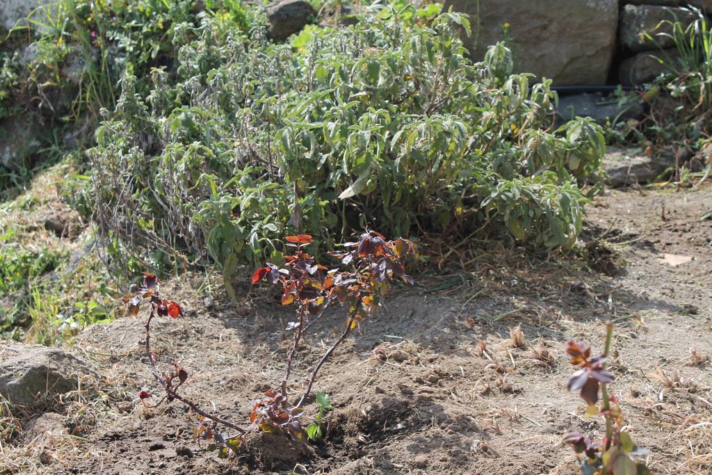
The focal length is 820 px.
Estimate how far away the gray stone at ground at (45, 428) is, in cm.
311.7
